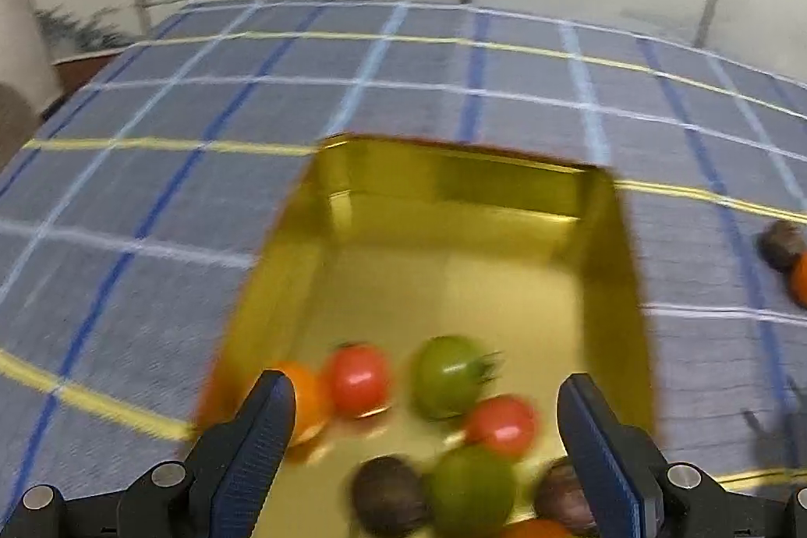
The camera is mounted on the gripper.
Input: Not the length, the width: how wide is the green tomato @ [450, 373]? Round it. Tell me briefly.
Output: Around 0.03m across.
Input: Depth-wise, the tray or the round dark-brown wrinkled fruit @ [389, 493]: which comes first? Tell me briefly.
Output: Looks like the round dark-brown wrinkled fruit.
